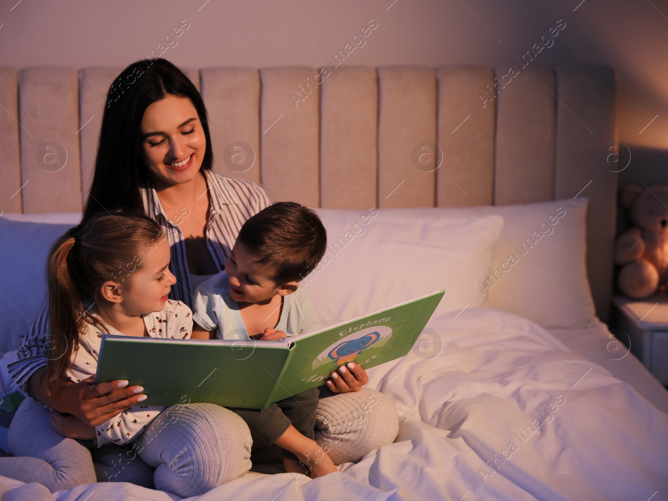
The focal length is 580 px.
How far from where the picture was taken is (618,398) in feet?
4.48

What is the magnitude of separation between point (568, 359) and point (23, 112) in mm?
1909

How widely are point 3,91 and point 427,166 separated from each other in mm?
1499

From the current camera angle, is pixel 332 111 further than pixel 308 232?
Yes

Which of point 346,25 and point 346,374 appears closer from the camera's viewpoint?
point 346,374

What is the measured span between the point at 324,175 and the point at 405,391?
95 centimetres

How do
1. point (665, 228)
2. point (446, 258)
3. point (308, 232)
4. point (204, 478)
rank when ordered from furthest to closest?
point (665, 228), point (446, 258), point (308, 232), point (204, 478)

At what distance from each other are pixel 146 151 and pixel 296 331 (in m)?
0.58

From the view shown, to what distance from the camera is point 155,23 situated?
83.9 inches

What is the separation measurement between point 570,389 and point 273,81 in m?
1.39

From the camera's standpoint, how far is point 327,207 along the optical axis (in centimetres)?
214

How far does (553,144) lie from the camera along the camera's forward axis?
2142 mm

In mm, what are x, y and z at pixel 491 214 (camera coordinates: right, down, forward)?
(545, -125, 2003)

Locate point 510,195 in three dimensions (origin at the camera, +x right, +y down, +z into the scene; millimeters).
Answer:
(657, -205, 2165)

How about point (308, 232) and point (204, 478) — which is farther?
point (308, 232)

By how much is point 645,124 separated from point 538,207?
64 centimetres

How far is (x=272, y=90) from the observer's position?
2070 mm

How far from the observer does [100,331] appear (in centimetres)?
120

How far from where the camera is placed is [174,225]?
1512 mm

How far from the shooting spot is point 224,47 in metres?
2.17

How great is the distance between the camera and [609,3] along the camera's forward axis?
2.20 meters

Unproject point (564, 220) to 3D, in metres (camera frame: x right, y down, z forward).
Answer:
(0.80, -0.10, 2.02)

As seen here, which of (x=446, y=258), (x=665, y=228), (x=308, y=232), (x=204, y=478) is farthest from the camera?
(x=665, y=228)
